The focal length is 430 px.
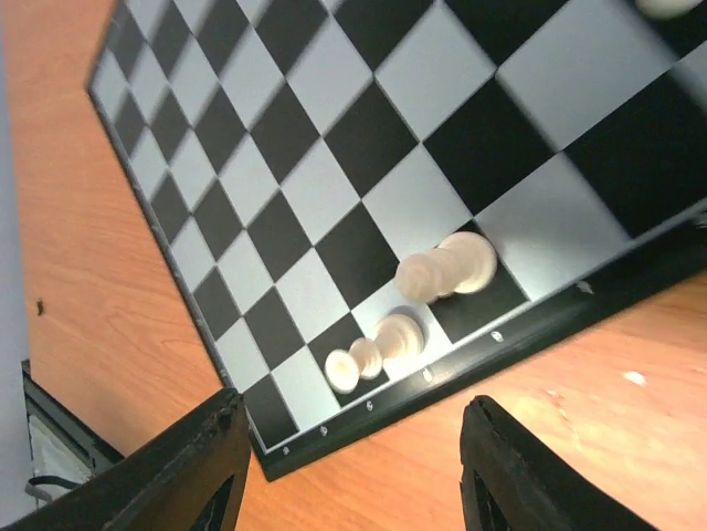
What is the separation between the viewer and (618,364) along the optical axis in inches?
5.32

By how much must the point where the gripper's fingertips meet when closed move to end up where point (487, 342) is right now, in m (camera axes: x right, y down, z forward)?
(0.043, -0.007, 0.046)

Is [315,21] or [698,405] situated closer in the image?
[698,405]

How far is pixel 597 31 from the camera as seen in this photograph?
4.45 inches

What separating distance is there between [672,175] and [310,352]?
14.3 centimetres

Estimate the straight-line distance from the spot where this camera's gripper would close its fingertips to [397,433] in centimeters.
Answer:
10.5

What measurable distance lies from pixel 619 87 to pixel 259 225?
14.7cm

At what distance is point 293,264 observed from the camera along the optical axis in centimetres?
19.1

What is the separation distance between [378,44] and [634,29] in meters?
0.079

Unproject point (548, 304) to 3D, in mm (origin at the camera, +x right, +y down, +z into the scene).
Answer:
(59, 12, 129)

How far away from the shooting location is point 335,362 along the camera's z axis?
0.132 metres

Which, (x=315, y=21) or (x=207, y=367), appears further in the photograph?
(x=207, y=367)

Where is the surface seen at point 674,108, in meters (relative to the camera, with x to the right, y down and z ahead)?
(0.079, -0.038, 0.106)

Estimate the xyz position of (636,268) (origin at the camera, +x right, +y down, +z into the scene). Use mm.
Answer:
(76, 1, 115)

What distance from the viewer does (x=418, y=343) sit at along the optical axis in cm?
15.3

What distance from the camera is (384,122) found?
0.506 ft

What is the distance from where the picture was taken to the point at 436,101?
142 millimetres

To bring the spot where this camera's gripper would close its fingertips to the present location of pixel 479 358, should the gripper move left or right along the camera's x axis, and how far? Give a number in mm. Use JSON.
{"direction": "right", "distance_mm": 41}

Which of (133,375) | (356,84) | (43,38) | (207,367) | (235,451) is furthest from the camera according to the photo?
(43,38)

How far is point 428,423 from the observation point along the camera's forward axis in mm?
180

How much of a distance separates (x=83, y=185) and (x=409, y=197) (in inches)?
12.20

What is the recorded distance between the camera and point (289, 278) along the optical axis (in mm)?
194

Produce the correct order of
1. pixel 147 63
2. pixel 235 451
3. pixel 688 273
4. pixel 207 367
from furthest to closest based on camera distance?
pixel 207 367, pixel 147 63, pixel 688 273, pixel 235 451

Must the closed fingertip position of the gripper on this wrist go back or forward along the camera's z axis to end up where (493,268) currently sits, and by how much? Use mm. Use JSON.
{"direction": "forward", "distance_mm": 39}

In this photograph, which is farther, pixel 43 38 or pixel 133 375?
pixel 43 38

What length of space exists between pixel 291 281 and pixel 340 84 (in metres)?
0.085

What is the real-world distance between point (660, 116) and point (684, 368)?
0.238 ft
